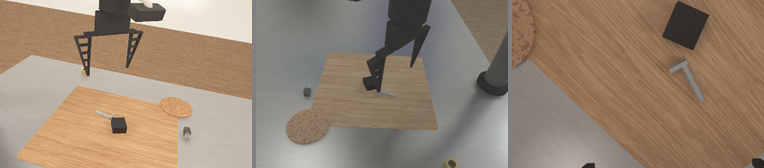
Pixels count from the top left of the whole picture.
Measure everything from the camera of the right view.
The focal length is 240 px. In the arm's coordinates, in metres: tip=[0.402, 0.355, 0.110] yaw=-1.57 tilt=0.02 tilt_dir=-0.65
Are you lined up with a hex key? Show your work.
Hex key: pixel (689, 77)
Spot straight below the gripper: (664, 115)
Offset right in the picture ≈ 0.027 m
Offset up in the picture ≈ 0.042 m
Picture right, in the arm's axes = (cos(yaw), sin(yaw)) = (cos(-1.57), sin(-1.57)) = (0.001, -1.000)
Picture up, in the arm's axes = (-sin(yaw), cos(yaw)) = (1.000, 0.001)
Move = offset right · picture right + offset up · picture up = 0.027 · (0.001, -1.000) + 0.042 · (1.000, 0.001) = (0.042, -0.027) m
Goal = tip + move = (0.402, 0.355) + (0.042, -0.027) = (0.444, 0.328) m
Distance to move = √(0.042² + (-0.027)²) = 0.050 m
Lined up (within 0.02 m)? 0.050 ≥ 0.02, so no
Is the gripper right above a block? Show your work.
Block: pixel (685, 25)
Spot straight below the gripper: (664, 115)
Offset right in the picture ≈ 0.021 m
Offset up in the picture ≈ 0.095 m
Picture right, in the arm's axes = (cos(yaw), sin(yaw)) = (cos(-1.57), sin(-1.57)) = (0.001, -1.000)
Picture up, in the arm's axes = (-sin(yaw), cos(yaw)) = (1.000, 0.001)
Move = offset right · picture right + offset up · picture up = 0.021 · (0.001, -1.000) + 0.095 · (1.000, 0.001) = (0.095, -0.021) m
Goal = tip + move = (0.402, 0.355) + (0.095, -0.021) = (0.497, 0.334) m
Distance to move = √(0.095² + (-0.021)²) = 0.097 m
Lined up (within 0.02 m)? 0.097 ≥ 0.02, so no
